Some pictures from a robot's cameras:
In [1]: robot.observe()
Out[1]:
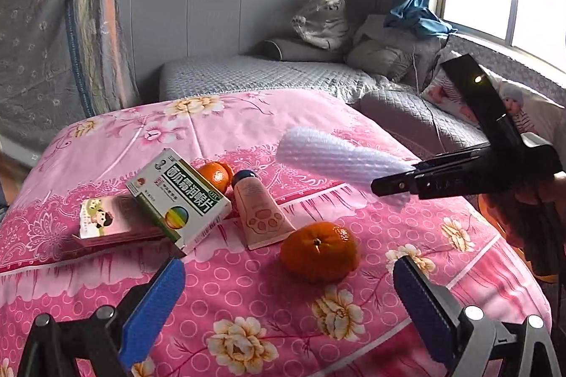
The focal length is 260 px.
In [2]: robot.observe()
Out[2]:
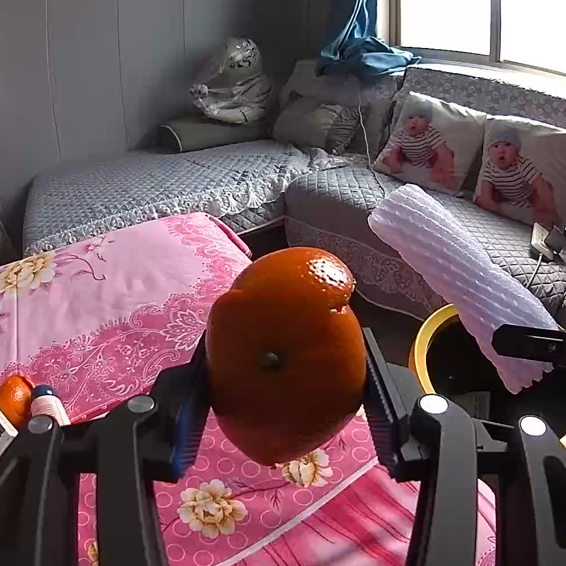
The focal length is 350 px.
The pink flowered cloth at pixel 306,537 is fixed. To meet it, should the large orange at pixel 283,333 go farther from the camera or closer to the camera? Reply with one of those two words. farther
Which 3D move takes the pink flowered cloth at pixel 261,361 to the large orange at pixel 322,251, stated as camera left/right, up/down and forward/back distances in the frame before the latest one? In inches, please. 1.8 in to the right / 2.8 in up / 2.1 in forward
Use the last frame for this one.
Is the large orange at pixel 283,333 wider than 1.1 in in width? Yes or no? yes
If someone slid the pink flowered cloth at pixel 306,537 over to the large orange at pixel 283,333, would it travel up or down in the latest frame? up
